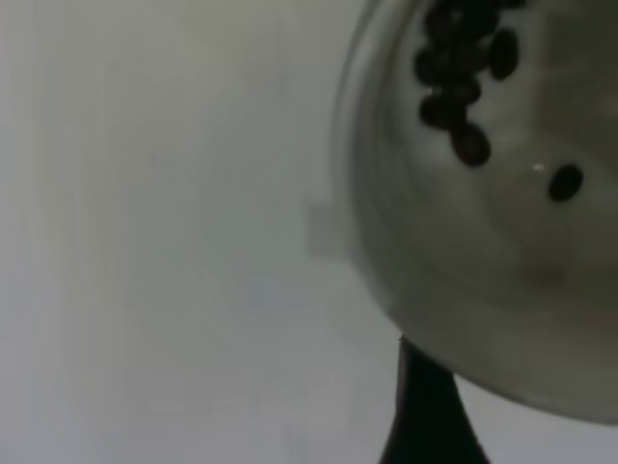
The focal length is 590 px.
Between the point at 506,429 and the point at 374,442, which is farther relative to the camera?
the point at 506,429

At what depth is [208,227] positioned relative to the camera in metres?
0.223

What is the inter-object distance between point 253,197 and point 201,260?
0.125ft

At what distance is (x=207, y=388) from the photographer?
10.22 inches

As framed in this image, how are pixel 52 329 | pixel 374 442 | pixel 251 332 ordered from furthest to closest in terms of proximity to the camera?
pixel 52 329 > pixel 251 332 > pixel 374 442

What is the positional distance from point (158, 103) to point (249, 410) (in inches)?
5.30

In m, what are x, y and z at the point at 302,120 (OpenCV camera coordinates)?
(-0.004, -0.039, 0.192)

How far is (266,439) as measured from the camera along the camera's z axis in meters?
0.263

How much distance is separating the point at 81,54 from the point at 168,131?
1.53 inches

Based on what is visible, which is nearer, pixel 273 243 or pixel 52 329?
pixel 273 243

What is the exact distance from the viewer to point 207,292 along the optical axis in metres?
0.237

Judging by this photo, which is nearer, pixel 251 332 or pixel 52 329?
pixel 251 332

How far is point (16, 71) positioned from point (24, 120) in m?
0.020

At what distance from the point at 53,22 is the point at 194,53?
52mm

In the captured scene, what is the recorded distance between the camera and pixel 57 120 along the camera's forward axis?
222mm

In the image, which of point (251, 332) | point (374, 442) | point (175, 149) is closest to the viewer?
point (374, 442)

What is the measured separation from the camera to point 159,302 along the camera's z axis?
24.8 cm

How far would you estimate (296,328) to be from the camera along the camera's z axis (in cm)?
23.1

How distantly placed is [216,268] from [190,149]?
0.048m

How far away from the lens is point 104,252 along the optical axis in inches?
9.63

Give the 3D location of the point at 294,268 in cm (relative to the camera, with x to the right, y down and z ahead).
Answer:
(-0.8, 1.1, 21.9)

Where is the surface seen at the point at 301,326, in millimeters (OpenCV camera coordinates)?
(-5, 34, 230)

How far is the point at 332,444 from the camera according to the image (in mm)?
252
